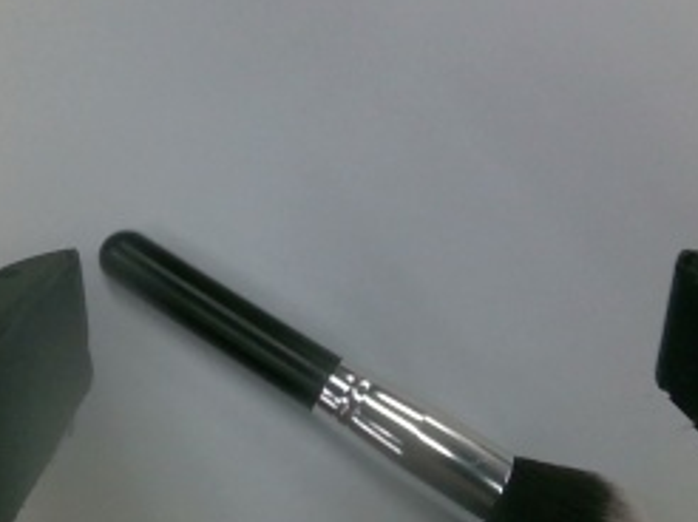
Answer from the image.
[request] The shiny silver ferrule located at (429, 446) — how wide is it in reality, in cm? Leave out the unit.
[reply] 1.6
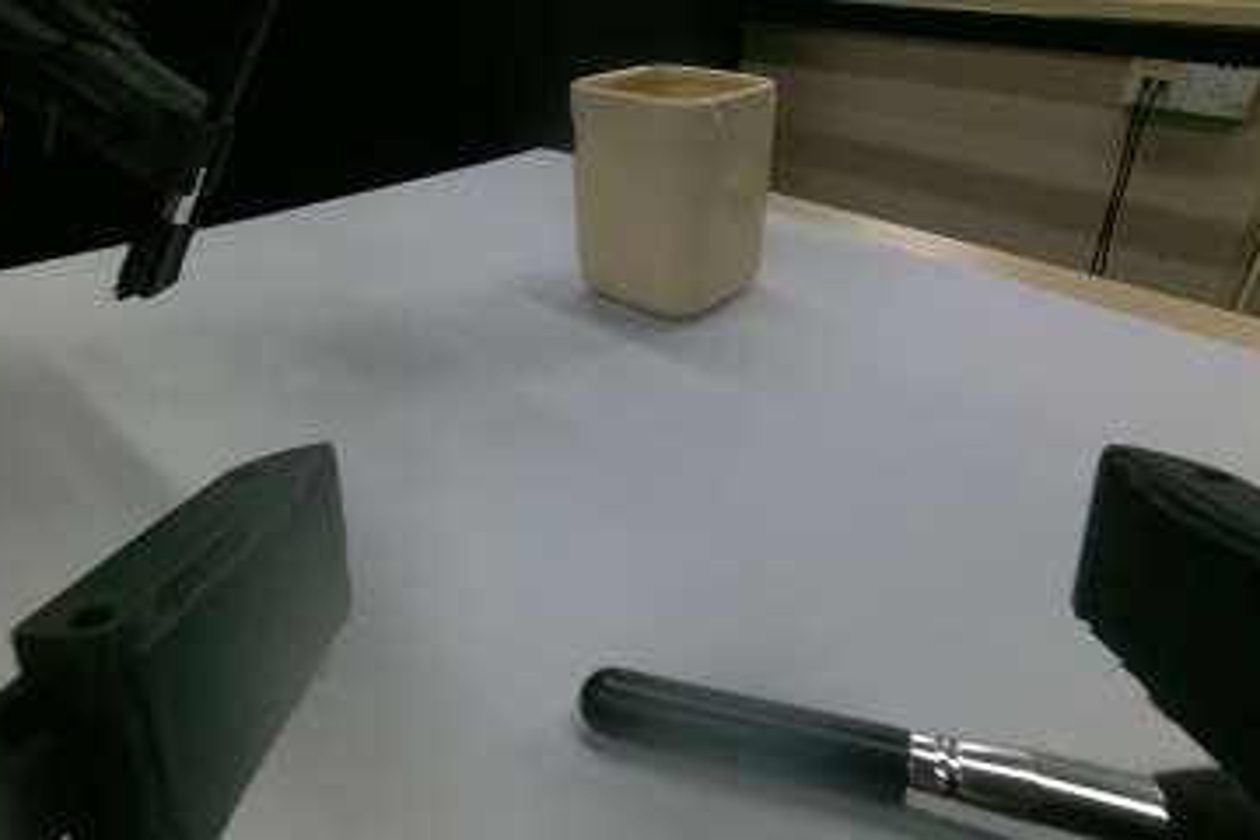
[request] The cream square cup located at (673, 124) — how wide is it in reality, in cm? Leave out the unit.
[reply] 9.7
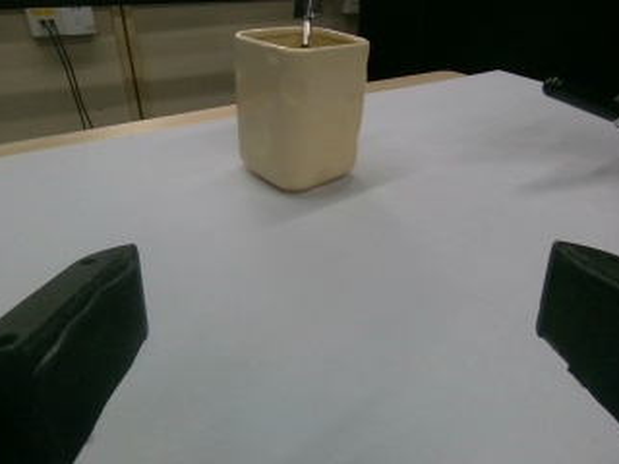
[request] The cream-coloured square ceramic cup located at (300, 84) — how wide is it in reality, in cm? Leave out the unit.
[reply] 9.7
